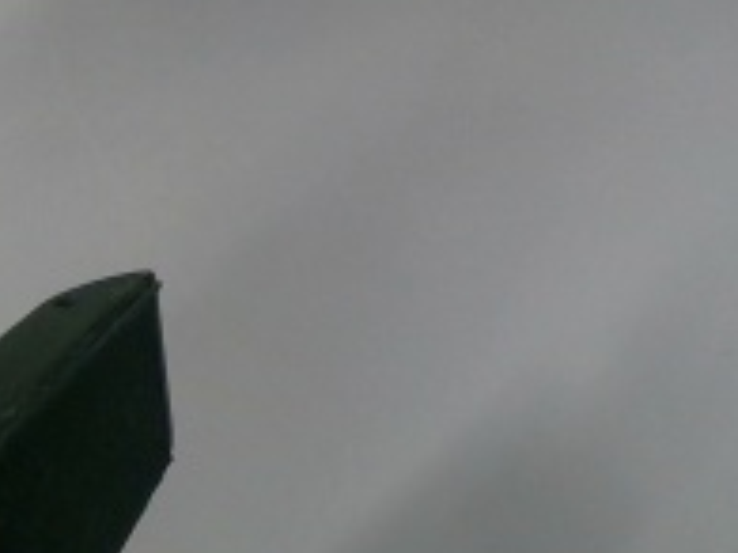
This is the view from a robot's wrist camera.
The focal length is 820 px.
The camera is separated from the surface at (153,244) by 191 millimeters.
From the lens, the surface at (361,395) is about 160 millimeters away.
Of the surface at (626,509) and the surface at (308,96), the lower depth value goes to the surface at (626,509).
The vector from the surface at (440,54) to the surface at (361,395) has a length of 91 millimeters.
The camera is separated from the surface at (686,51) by 187 millimeters.
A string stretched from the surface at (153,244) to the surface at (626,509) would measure 117 millimeters.
